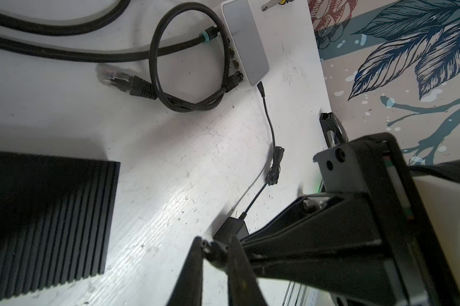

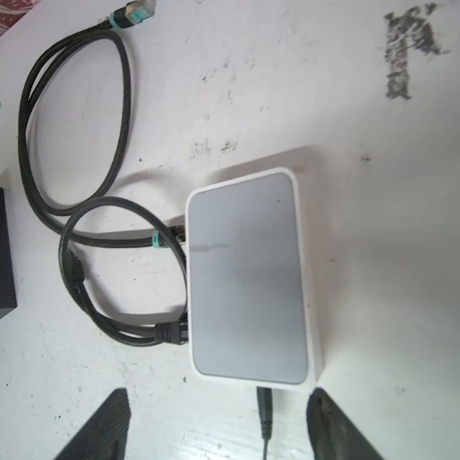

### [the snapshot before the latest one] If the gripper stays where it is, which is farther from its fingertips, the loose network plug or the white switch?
The white switch.

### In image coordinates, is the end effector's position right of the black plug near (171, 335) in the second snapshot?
Yes.

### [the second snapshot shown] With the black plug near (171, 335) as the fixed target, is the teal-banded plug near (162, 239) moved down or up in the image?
Down.

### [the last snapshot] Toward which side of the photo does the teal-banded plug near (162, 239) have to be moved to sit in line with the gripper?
Right.

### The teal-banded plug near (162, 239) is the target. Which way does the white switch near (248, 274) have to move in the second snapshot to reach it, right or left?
Left.

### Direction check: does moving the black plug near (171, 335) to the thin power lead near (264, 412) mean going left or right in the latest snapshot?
Right.

